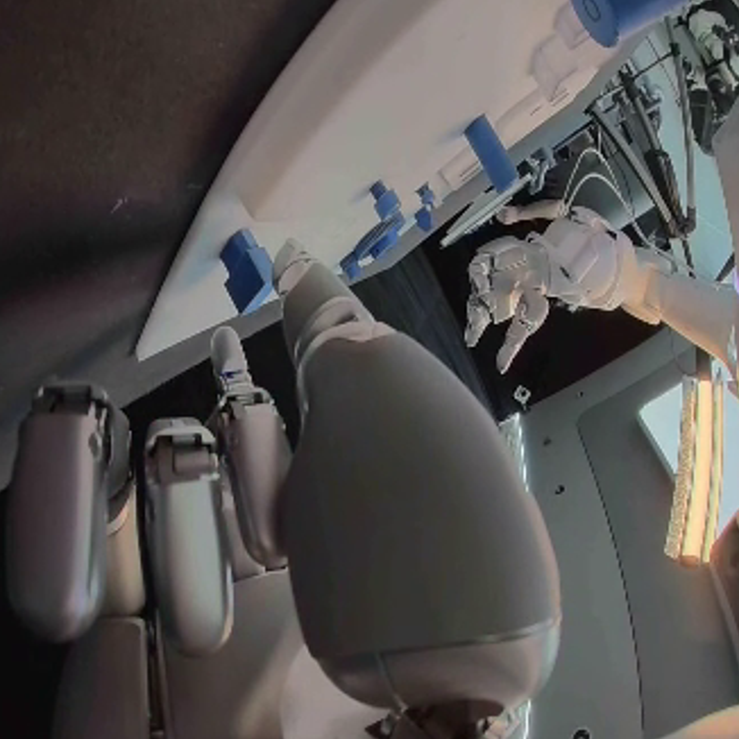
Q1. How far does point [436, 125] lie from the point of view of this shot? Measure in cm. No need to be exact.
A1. 13 cm.

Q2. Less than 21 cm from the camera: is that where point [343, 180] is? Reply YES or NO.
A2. YES

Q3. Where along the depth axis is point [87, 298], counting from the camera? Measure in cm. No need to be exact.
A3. That's 8 cm.

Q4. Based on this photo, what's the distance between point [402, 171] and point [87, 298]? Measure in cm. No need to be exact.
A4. ~17 cm

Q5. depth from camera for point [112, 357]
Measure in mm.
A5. I'd say 133 mm.

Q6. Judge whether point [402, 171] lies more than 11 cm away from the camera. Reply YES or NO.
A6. YES

